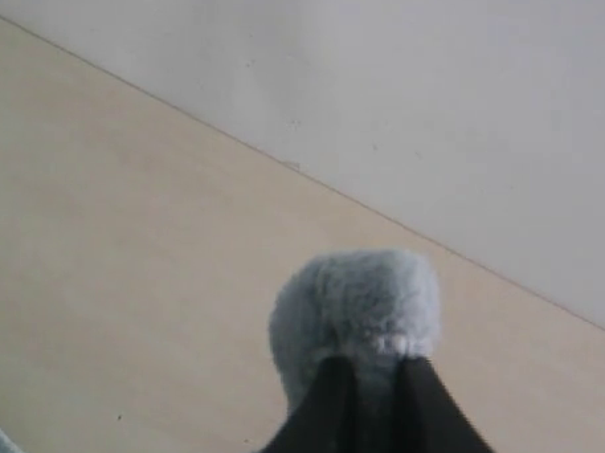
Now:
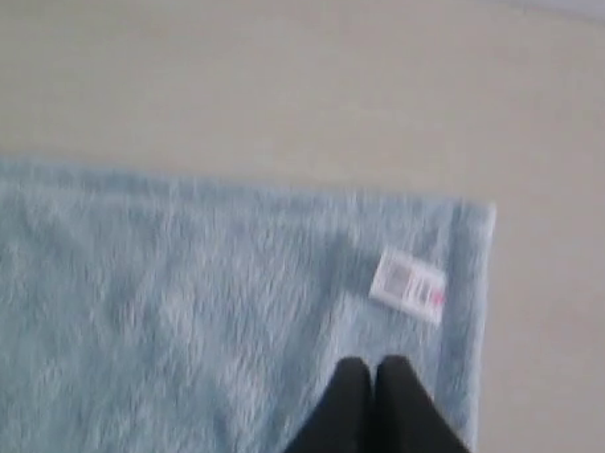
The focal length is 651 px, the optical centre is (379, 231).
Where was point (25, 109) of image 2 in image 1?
[140, 244]
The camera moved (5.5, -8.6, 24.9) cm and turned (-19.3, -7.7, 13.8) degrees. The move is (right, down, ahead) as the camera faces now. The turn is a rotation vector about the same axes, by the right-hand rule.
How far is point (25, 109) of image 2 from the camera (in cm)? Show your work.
In image 1: (140, 244)
Lens distortion: small
Without the rotation = (140, 244) rotated by (19.3, 7.7, -13.8) degrees = (212, 71)
Shift in x = 212 - 25 = 187 px
Pixels from centre = 212 - 379 = -167 px
Depth = (focal length * move right - pixels from centre * move ahead) / shift = (651 * 5.5 - (-167) * 24.9) / 187 = (3580.5 - (-4158.3)) / 187 = 7738.8 / 187 = 41.4 cm
